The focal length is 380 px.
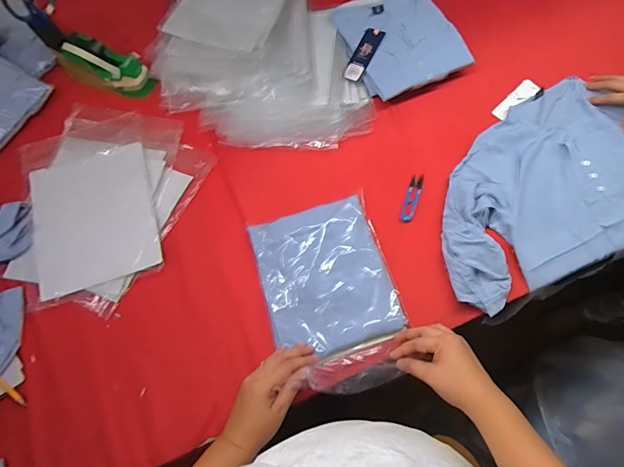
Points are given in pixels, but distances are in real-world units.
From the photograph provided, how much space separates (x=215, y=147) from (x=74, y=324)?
386mm

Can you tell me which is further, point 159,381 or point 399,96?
point 399,96

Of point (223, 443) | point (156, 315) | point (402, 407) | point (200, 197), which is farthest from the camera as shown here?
point (402, 407)

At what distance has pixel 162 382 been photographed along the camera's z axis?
636mm

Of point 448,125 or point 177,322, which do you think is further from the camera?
point 448,125

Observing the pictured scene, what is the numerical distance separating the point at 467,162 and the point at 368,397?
847 mm

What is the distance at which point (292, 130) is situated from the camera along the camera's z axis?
0.75 meters

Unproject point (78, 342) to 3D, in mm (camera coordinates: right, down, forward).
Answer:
(-373, 177, 670)

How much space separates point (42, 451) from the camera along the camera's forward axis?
2.018ft

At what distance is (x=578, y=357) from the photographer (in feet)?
3.65

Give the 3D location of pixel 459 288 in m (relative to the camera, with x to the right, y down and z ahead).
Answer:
(0.250, 0.093, 0.615)

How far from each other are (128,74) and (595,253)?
95.6 centimetres

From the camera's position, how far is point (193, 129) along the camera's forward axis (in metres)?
0.79

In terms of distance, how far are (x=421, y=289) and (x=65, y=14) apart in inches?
34.36

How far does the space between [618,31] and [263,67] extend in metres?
0.86

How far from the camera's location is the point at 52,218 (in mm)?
760

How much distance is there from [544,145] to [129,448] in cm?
87.7

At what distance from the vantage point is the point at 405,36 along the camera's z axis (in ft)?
2.51

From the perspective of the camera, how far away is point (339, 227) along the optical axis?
0.65m

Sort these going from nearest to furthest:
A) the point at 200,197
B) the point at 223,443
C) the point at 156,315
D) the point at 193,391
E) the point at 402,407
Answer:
the point at 223,443, the point at 193,391, the point at 156,315, the point at 200,197, the point at 402,407

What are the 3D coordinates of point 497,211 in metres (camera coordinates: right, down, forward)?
(0.334, -0.039, 0.649)

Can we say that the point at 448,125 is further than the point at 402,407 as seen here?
No

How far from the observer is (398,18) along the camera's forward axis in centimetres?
78.7
